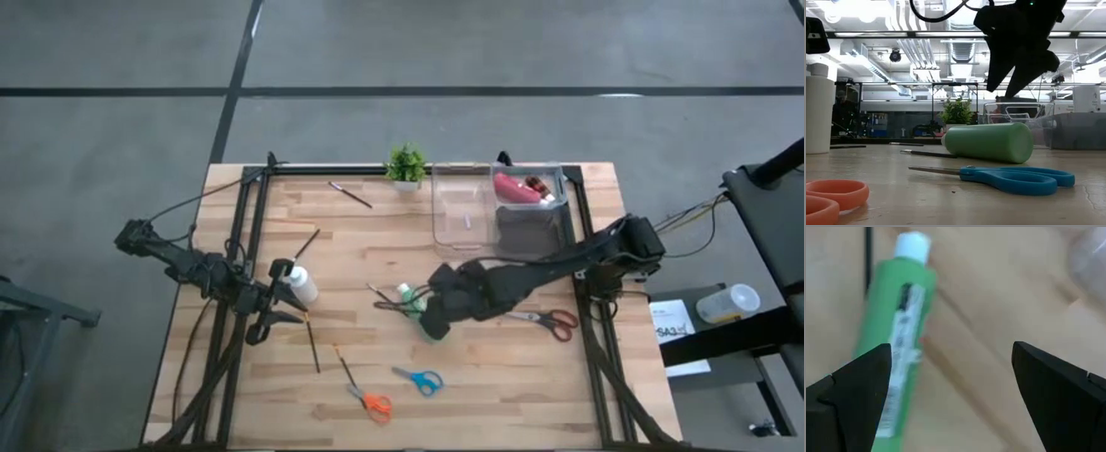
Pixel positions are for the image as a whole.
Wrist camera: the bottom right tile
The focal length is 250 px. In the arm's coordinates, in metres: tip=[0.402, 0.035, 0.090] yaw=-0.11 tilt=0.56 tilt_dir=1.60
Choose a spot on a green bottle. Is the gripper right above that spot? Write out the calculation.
Green bottle: pixel (896, 331)
Where the gripper would land: (958, 358)
Error right in the picture ≈ -0.042 m
Error up in the picture ≈ 0.016 m
Picture right, in the arm's axes = (cos(yaw), sin(yaw)) = (cos(-0.11), sin(-0.11)) = (0.994, -0.110)
Picture up, in the arm's axes = (-sin(yaw), cos(yaw)) = (0.110, 0.994)
Move = error right × picture right + error up × picture up = -0.042 × (0.994, -0.110) + 0.016 × (0.110, 0.994) = (-0.040, 0.021) m
Target = tip + move = (0.402, 0.035) + (-0.040, 0.021) = (0.362, 0.056) m
Distance to move = √((-0.040)² + 0.021²) = 0.045 m
Lined up (within 0.02 m)? 0.045 ≥ 0.02, so no
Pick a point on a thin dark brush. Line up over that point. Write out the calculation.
Thin dark brush: pixel (868, 236)
Where the gripper would land: (958, 358)
Error right in the picture ≈ -0.083 m
Error up in the picture ≈ 0.112 m
Picture right, in the arm's axes = (cos(yaw), sin(yaw)) = (cos(-0.11), sin(-0.11)) = (0.994, -0.110)
Picture up, in the arm's axes = (-sin(yaw), cos(yaw)) = (0.110, 0.994)
Move = error right × picture right + error up × picture up = -0.083 × (0.994, -0.110) + 0.112 × (0.110, 0.994) = (-0.070, 0.120) m
Target = tip + move = (0.402, 0.035) + (-0.070, 0.120) = (0.332, 0.155) m
Distance to move = √((-0.070)² + 0.120²) = 0.139 m
Already lined up (within 0.02 m)? 0.139 ≥ 0.02, so no
